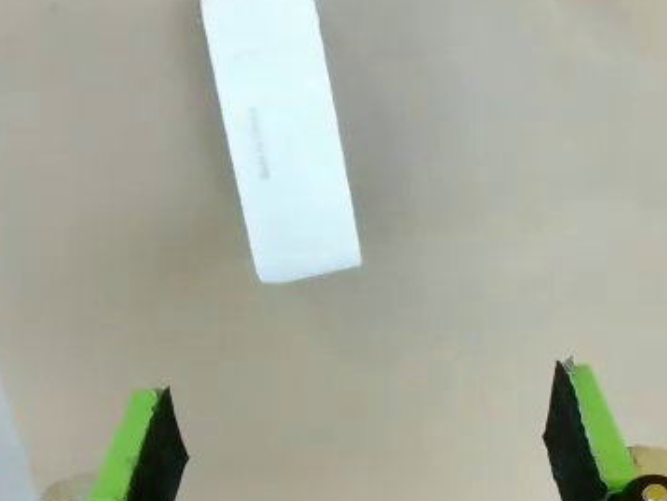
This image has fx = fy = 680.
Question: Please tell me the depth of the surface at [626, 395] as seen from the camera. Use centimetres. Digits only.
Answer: 39.7

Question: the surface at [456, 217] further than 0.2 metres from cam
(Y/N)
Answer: Y

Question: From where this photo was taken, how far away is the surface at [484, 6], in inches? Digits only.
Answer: 13.2

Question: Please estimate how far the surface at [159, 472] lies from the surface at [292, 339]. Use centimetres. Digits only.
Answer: 26.0

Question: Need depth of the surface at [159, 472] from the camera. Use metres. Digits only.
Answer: 0.122

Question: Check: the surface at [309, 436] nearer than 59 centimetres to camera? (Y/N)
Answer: Y

